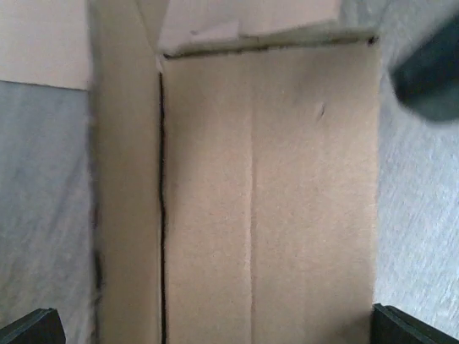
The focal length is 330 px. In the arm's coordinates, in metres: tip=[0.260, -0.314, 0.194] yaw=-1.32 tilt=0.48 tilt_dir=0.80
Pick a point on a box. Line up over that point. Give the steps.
Box: pixel (235, 139)
Going straight down, the gripper lands at: (215, 325)
Offset right in the image ≈ 0.007 m
Offset up in the image ≈ 0.053 m
Image right, in the arm's axes = (cos(yaw), sin(yaw)) = (cos(-1.32), sin(-1.32)) = (0.248, -0.969)
Image up, in the arm's axes = (-sin(yaw), cos(yaw)) = (0.969, 0.248)
Move = offset right × image right + offset up × image up = 0.007 × (0.248, -0.969) + 0.053 × (0.969, 0.248) = (0.053, 0.006) m
Target = tip + move = (0.260, -0.314) + (0.053, 0.006) = (0.313, -0.308) m
Distance to move = √(0.053² + 0.006²) = 0.053 m
Lined up before the move (within 0.02 m)? 0.053 ≥ 0.02, so no
